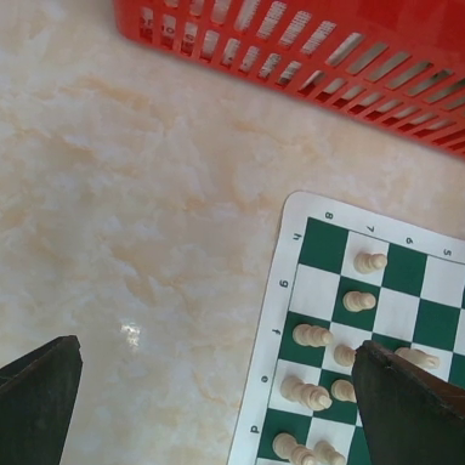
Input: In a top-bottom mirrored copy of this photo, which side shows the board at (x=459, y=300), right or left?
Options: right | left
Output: right
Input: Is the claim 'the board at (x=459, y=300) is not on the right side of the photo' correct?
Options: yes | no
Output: no
